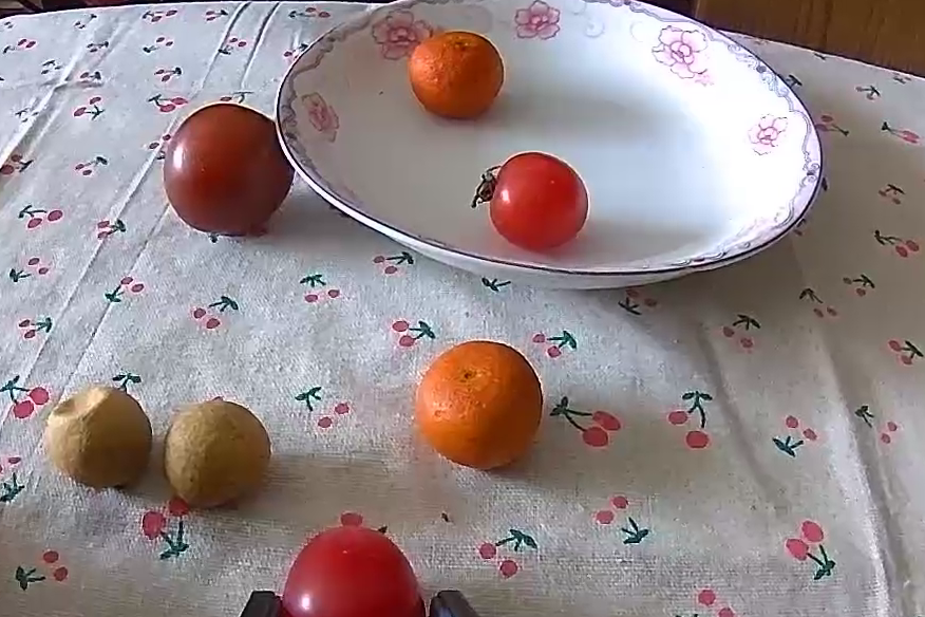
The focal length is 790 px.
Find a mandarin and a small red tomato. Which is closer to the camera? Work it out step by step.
Mandarin: pixel (482, 395), depth ≈ 17.9 cm
Small red tomato: pixel (541, 204), depth ≈ 21.2 cm
Compare the depths: 17.9 < 21.2
Closer: mandarin
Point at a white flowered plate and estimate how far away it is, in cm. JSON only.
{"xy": [693, 147], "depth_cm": 25.4}
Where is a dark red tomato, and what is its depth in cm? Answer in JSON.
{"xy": [353, 614], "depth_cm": 13.4}
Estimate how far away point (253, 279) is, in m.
0.241
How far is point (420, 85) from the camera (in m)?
0.265
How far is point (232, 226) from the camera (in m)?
0.243
